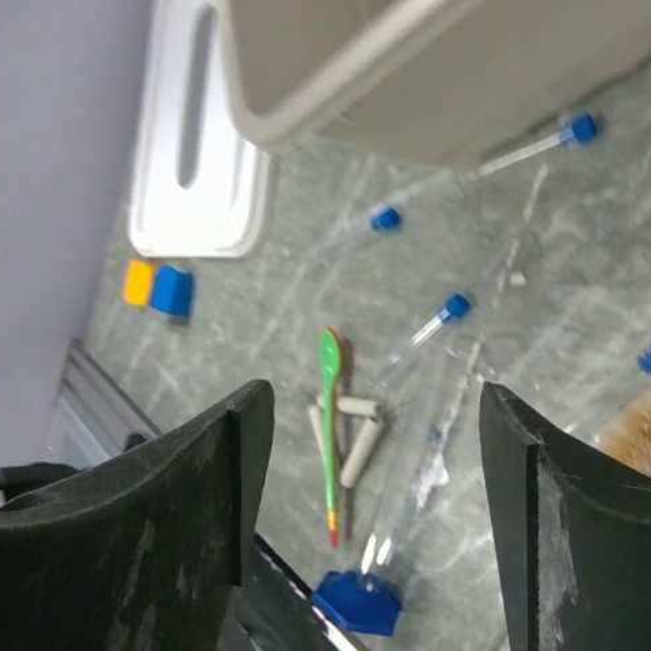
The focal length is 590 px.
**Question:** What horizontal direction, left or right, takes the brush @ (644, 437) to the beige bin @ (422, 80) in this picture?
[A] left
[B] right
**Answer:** A

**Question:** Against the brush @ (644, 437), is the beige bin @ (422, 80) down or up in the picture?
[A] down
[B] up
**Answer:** B

